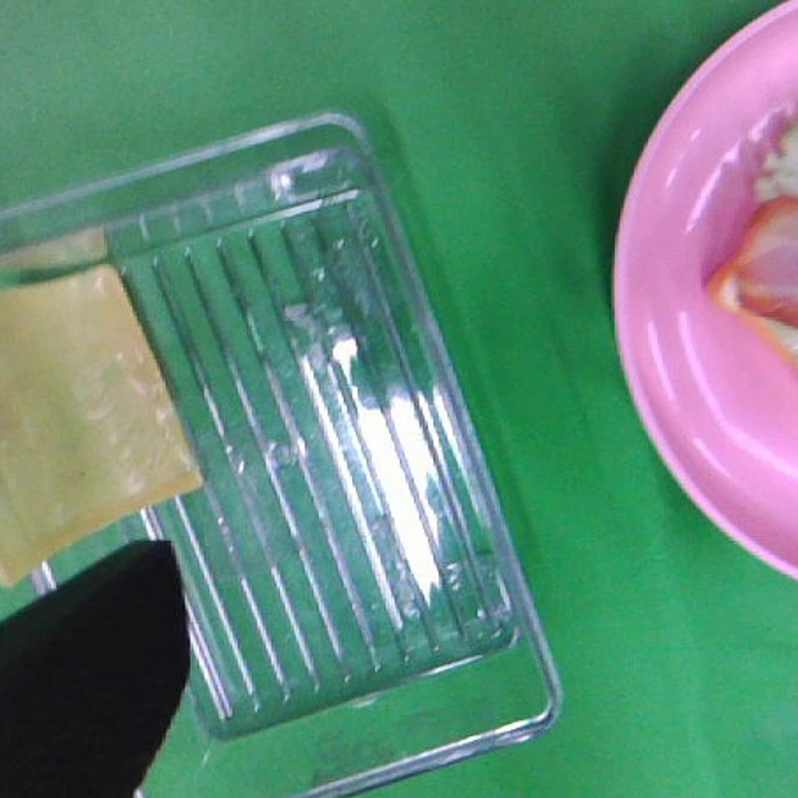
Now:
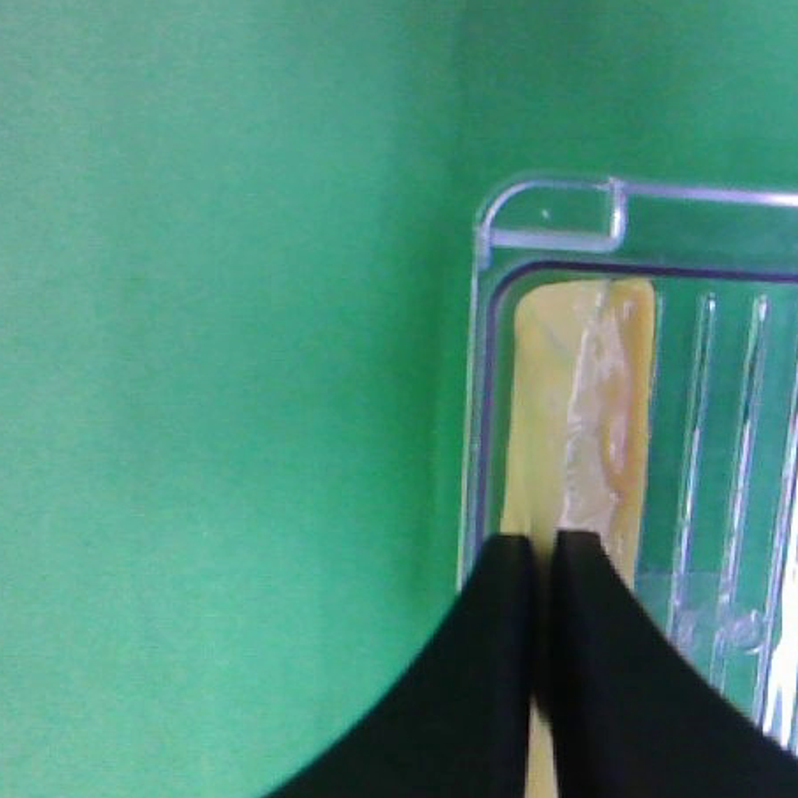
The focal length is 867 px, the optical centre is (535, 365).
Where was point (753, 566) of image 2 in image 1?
[263, 412]
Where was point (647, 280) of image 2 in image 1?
[107, 264]
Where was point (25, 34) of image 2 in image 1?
out of view
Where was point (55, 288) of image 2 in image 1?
out of view
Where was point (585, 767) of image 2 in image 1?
on the gripper
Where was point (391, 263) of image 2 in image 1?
out of view
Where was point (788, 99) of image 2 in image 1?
[148, 134]
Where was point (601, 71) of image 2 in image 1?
[32, 161]
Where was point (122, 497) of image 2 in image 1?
out of view
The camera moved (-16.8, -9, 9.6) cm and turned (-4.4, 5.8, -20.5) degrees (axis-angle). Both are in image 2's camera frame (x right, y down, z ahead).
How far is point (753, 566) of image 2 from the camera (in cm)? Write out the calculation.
Match in image 1: (263, 412)
Lens distortion: small
With the camera's turn undone = (263, 412) rotated by (4.4, -5.8, 20.5) degrees = (177, 229)
Disparity in x = 177 - 753 = -576 px
Pixels from centre = 177 - 535 = -358 px
Depth = (focal length × move right - pixels from centre × move ahead) / disparity = (867 × (-16.8) - (-358) × 9.6) / (-576) = (-14565.6 - (-3436.8)) / (-576) = -11128.8 / (-576) = 19.3 cm
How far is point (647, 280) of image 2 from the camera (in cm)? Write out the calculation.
Match in image 1: (107, 264)
Lens distortion: small
With the camera's turn undone = (107, 264) rotated by (4.4, -5.8, 20.5) degrees = (65, 18)
Disparity in x = 65 - 647 = -582 px
Pixels from centre = 65 - 535 = -470 px
Depth = (focal length × move right - pixels from centre × move ahead) / disparity = (867 × (-16.8) - (-470) × 9.6) / (-582) = (-14565.6 - (-4512)) / (-582) = -10053.6 / (-582) = 17.3 cm
